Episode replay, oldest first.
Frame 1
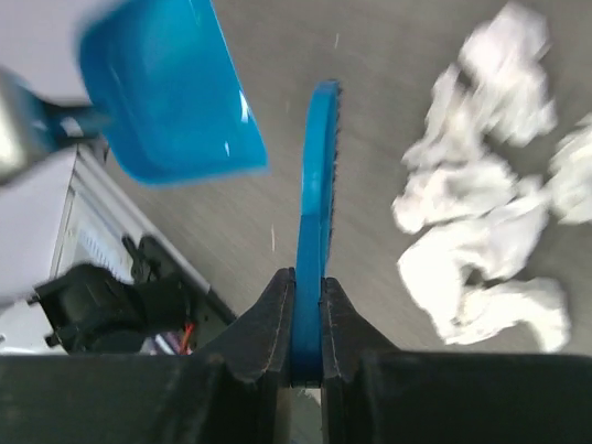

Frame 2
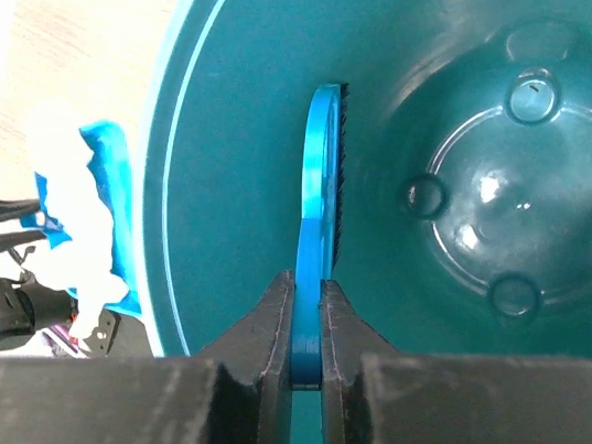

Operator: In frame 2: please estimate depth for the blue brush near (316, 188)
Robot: About 14.2 centimetres.
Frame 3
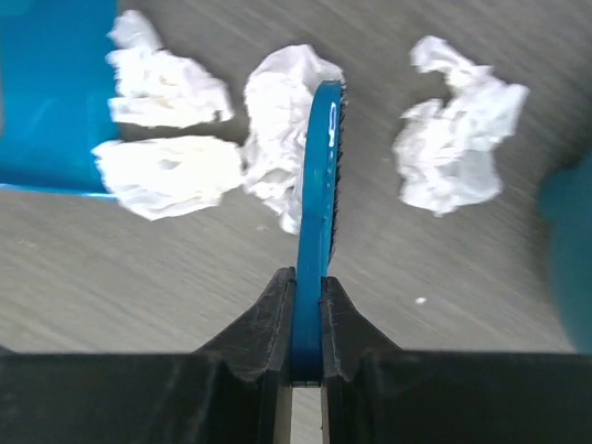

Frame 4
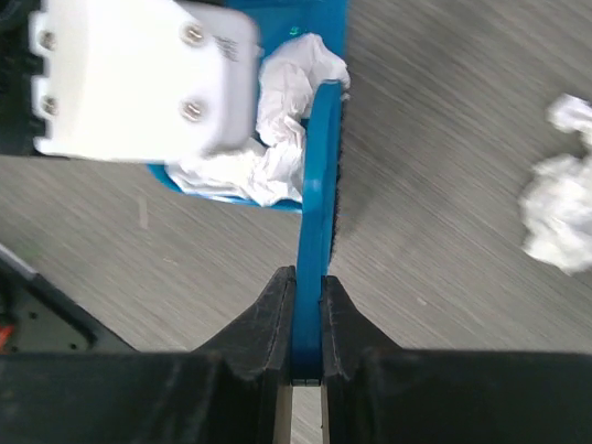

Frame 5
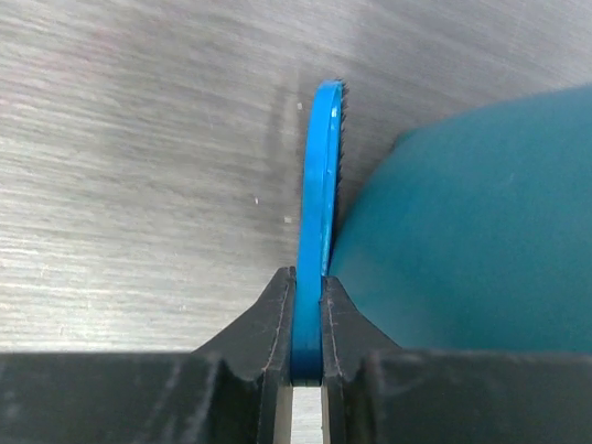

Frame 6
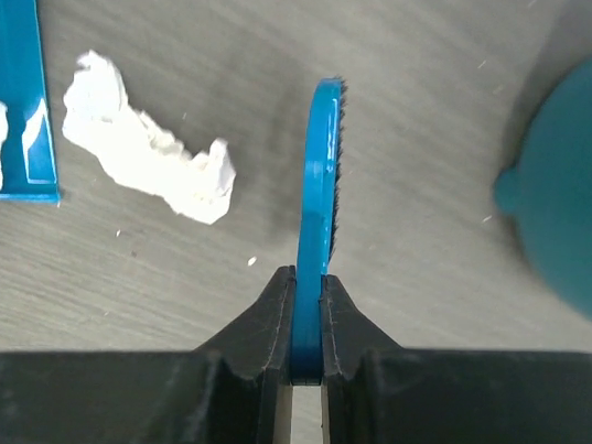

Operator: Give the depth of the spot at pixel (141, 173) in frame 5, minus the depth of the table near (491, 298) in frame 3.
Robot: -5.6 centimetres.
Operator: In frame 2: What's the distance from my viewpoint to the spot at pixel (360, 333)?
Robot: About 9.0 centimetres.
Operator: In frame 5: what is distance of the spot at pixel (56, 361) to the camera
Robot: About 3.5 centimetres.
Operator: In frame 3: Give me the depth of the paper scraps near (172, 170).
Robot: About 25.1 centimetres.
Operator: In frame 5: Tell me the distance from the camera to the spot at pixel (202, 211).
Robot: About 23.2 centimetres.
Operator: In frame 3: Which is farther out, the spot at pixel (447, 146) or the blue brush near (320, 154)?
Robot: The spot at pixel (447, 146).
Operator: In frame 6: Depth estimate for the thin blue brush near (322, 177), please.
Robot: About 14.3 centimetres.
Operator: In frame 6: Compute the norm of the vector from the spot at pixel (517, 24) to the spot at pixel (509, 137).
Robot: About 7.6 centimetres.
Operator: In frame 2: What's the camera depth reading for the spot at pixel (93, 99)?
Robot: About 55.4 centimetres.
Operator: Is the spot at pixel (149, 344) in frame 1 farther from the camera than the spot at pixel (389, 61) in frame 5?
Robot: Yep.
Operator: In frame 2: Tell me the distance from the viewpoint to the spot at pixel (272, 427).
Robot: About 6.9 centimetres.
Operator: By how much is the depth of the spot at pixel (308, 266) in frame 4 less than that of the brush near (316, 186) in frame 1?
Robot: 2.6 centimetres.
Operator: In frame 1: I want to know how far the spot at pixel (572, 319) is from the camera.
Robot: About 26.1 centimetres.
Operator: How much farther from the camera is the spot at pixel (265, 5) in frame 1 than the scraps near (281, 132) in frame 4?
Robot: 19.8 centimetres.
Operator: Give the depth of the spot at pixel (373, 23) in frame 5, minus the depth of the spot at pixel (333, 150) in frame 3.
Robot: 8.0 centimetres.
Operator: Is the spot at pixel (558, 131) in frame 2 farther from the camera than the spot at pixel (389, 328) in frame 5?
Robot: Yep.
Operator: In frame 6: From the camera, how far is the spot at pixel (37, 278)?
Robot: About 24.9 centimetres.
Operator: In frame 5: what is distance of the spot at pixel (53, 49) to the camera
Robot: About 19.8 centimetres.
